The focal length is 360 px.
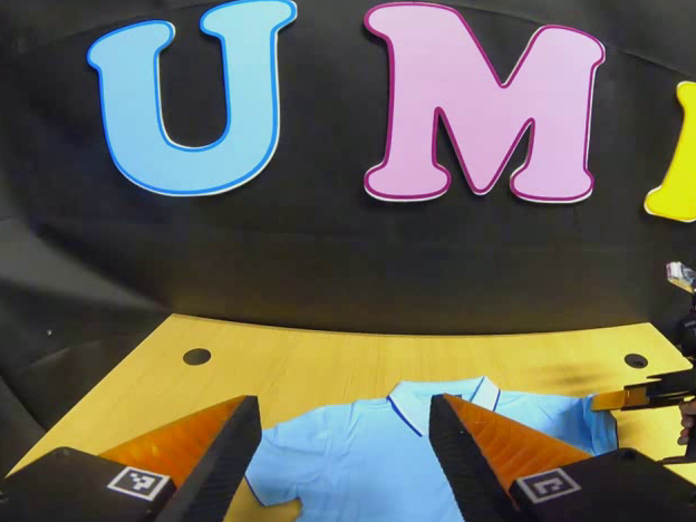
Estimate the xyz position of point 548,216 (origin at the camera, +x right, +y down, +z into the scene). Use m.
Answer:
(0.308, -0.073, 0.494)

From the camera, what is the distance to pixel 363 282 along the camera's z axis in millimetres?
596

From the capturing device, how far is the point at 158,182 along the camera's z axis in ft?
1.576

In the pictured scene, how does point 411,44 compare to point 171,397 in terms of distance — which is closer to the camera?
point 411,44

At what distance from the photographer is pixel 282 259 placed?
573mm

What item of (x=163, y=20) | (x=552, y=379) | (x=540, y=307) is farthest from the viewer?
(x=540, y=307)

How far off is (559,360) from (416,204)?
43.7 cm

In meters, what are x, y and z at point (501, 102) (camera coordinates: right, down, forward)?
(0.204, -0.238, 0.407)

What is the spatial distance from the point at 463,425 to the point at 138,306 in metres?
0.747

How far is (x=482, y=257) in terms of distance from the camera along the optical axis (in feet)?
1.781

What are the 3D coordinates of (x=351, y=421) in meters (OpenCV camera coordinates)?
(0.004, 0.266, 0.481)

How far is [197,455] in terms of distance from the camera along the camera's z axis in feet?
0.307

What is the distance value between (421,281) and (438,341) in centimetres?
17.5

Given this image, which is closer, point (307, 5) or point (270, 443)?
point (307, 5)

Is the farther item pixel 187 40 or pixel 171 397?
pixel 171 397

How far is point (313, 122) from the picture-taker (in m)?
0.435

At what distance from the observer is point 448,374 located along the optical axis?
578mm

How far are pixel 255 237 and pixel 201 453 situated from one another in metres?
0.472

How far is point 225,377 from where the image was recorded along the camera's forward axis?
22.40 inches

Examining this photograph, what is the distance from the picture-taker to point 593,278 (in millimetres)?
557

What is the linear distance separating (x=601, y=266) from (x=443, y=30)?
520 millimetres

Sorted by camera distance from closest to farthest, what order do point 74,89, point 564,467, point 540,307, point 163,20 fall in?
point 564,467 → point 163,20 → point 74,89 → point 540,307

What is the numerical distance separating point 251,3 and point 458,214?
1.473 ft
